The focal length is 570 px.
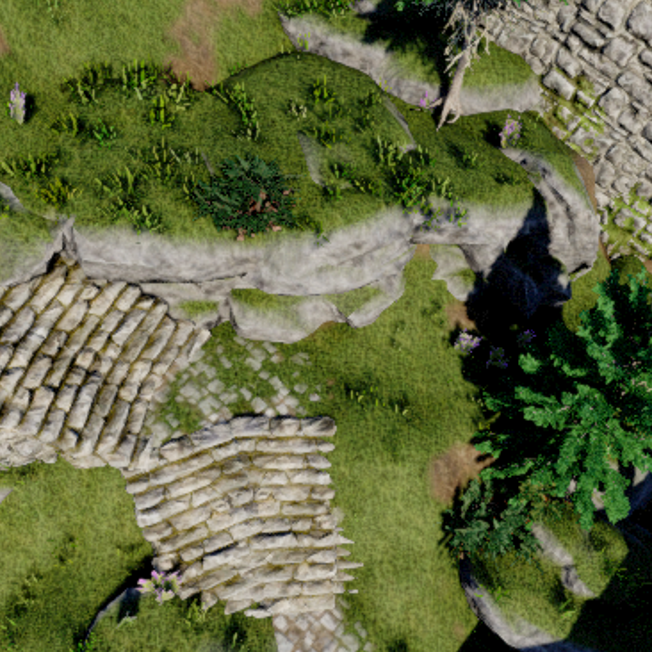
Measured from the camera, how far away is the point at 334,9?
15.5 metres

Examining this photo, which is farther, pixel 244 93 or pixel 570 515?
pixel 244 93

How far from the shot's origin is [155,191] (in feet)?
41.0

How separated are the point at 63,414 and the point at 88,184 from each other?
15.4ft

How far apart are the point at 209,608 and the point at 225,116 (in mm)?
11067

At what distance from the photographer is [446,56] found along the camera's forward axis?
1548cm

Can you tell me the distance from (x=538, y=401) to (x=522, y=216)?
4.58 metres

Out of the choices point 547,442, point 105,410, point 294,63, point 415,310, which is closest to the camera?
point 105,410

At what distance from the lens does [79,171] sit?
41.4 ft

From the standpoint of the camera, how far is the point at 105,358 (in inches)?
484

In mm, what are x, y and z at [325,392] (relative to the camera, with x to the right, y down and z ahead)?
(22, 1553, 12889)

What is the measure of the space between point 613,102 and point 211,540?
14.6m

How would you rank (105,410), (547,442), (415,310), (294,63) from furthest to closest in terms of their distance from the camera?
(294,63) → (415,310) → (547,442) → (105,410)

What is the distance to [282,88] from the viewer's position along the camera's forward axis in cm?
1493

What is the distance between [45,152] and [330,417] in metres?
8.18

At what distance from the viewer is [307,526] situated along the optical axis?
1191 cm

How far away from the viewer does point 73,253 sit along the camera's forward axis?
40.6 feet

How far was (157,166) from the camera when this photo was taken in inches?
488

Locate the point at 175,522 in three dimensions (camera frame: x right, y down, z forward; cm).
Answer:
(-297, 398, 1151)

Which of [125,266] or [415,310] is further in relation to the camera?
[415,310]

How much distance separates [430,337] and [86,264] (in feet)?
25.2

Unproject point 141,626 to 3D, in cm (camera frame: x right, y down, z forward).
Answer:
(-347, 574, 1084)

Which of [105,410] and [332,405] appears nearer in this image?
[105,410]
